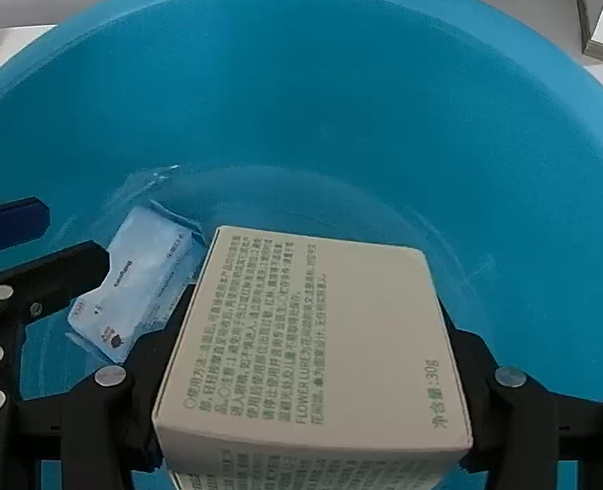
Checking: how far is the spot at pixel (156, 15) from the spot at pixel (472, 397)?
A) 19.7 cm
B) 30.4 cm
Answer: A) 19.7 cm
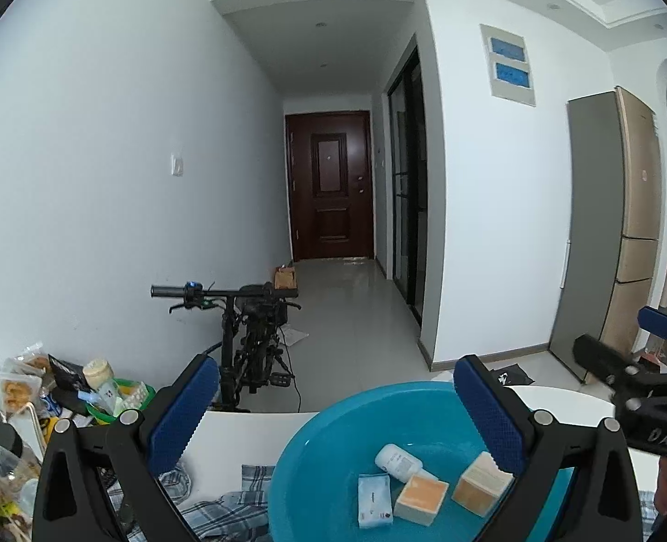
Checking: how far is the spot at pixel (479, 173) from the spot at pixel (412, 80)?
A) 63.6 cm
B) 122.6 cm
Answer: B) 122.6 cm
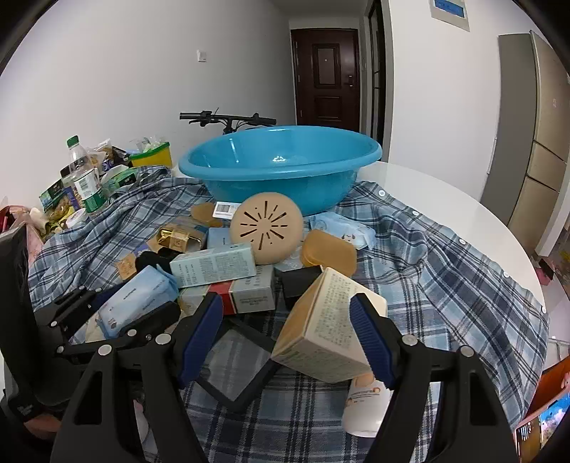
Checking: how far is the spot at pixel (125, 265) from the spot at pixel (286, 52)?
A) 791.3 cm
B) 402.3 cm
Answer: B) 402.3 cm
